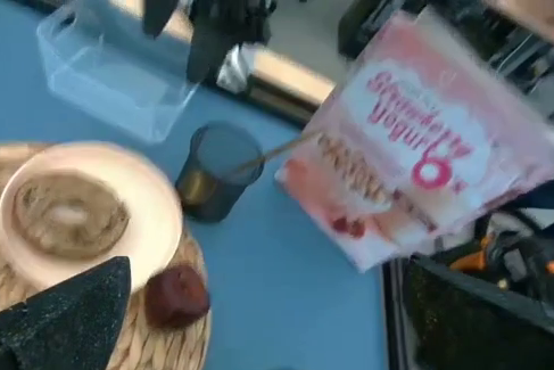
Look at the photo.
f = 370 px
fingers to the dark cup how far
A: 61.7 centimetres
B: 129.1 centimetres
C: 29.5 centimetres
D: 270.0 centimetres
C
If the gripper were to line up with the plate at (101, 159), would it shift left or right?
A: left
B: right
A
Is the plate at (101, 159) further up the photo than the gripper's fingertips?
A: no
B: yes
B
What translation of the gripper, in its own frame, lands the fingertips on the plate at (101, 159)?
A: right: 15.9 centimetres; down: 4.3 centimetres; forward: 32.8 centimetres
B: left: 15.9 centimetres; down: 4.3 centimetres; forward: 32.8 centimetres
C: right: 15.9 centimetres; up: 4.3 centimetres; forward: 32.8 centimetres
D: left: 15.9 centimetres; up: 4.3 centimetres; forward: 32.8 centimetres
B
